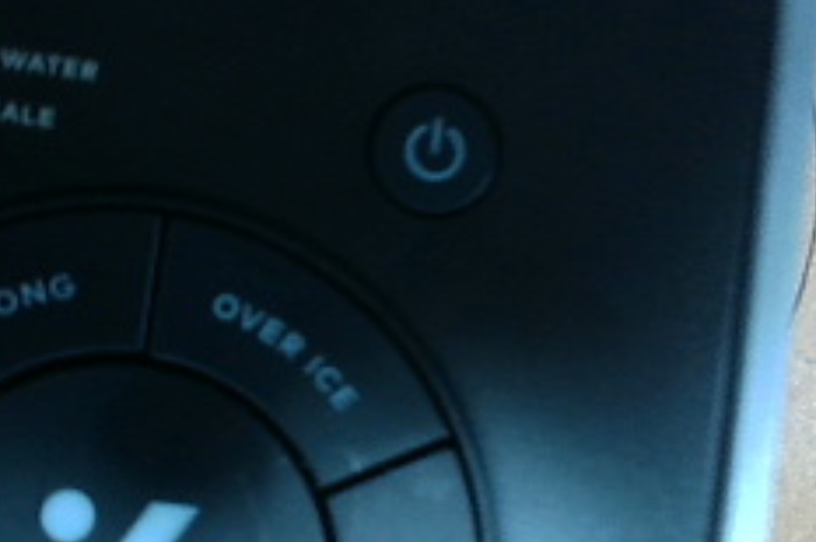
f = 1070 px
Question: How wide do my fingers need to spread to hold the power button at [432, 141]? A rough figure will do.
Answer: Maybe 1 centimeter.

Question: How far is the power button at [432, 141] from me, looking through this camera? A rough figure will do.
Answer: It's 10 centimeters away.

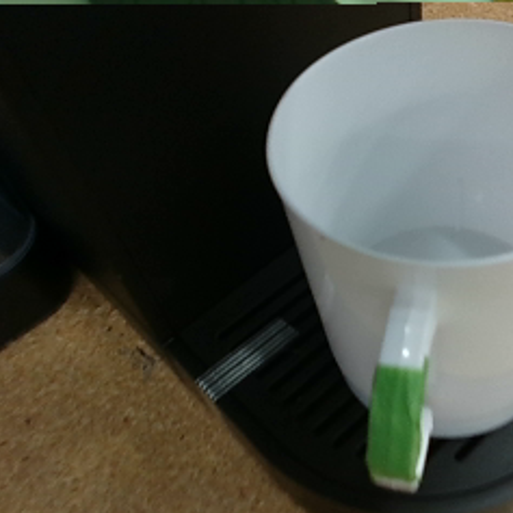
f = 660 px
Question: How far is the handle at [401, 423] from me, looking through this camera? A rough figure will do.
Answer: It's 11 centimeters away.

